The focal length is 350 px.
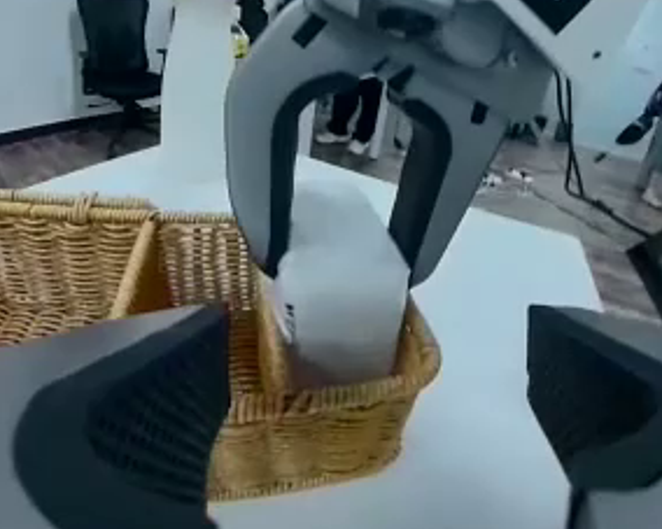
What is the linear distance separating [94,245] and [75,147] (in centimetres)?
244.5

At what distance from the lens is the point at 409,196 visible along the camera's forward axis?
159 mm

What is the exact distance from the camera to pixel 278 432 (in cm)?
14.5

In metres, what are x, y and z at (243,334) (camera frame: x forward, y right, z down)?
(0.257, -0.060, 0.050)

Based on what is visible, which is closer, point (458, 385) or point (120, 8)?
point (458, 385)

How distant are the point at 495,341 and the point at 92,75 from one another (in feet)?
8.385

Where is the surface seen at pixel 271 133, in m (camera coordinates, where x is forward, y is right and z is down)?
(0.131, -0.024, -0.049)

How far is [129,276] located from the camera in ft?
0.560

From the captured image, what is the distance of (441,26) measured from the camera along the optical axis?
98 mm

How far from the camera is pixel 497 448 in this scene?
0.204 meters

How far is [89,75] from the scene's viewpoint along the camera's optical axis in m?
1.811

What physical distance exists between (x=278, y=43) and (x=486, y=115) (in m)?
0.090

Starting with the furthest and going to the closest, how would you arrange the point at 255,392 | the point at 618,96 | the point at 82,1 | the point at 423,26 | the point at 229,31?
the point at 618,96, the point at 82,1, the point at 229,31, the point at 255,392, the point at 423,26

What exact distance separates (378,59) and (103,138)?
2.693m

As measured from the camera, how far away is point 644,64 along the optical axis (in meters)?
2.873

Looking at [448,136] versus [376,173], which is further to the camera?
[376,173]

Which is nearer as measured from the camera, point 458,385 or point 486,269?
point 458,385

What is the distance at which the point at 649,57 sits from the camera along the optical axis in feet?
9.191

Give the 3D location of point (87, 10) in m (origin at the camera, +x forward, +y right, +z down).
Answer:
(1.650, -1.639, -1.439)

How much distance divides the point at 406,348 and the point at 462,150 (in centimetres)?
9.4

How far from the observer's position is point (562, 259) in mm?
376

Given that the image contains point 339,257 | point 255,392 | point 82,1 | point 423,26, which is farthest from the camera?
point 82,1

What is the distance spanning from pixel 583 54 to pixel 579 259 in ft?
1.207
